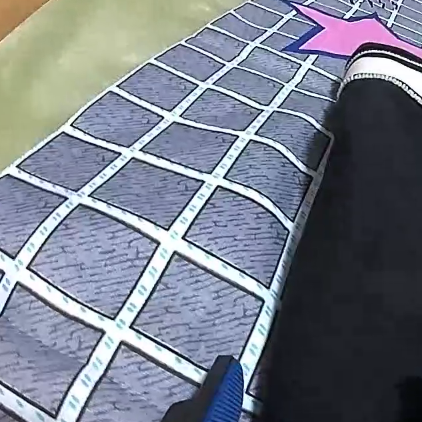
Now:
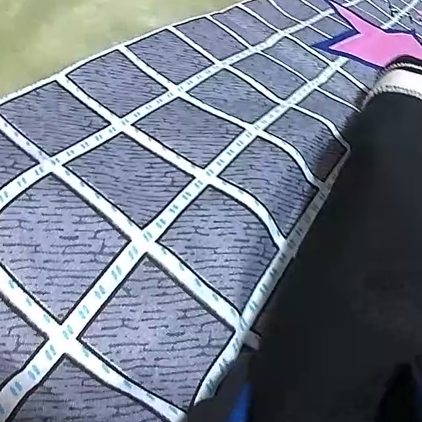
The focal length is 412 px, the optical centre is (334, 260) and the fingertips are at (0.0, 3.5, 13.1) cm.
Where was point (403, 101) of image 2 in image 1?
[370, 85]
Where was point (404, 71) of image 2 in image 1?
[368, 58]
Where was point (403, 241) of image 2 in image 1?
[388, 208]
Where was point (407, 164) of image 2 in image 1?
[381, 143]
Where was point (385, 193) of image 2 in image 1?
[367, 171]
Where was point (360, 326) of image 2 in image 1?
[366, 286]
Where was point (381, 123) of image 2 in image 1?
[354, 108]
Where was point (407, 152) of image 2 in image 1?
[382, 131]
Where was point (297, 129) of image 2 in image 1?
[284, 129]
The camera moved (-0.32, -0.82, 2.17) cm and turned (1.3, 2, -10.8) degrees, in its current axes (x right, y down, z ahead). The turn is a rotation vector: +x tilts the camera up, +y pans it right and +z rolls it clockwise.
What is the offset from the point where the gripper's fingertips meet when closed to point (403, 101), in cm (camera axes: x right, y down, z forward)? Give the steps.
Match in image 1: (370, 85)
Lens distortion: too large to triangulate
Depth: about 18.8 cm
Right of the camera: about 3.3 cm
Down from the camera: about -7.8 cm
From the fingertips = (right, down, depth) - fingertips = (3.3, -7.8, 18.8) - (0.0, 3.5, 13.1) = (3.3, -11.3, 5.7) cm
If I closed now, would that point be between the fingertips? no
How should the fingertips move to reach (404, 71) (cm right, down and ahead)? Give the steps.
Match in image 1: (368, 58)
Lens distortion: too large to triangulate
Depth: about 21.4 cm
Right of the camera: about 4.0 cm
Down from the camera: about -10.8 cm
From the fingertips = (right, down, depth) - fingertips = (4.0, -10.8, 21.4) - (0.0, 3.5, 13.1) = (4.0, -14.3, 8.3) cm
If I closed now, would that point be between the fingertips? no
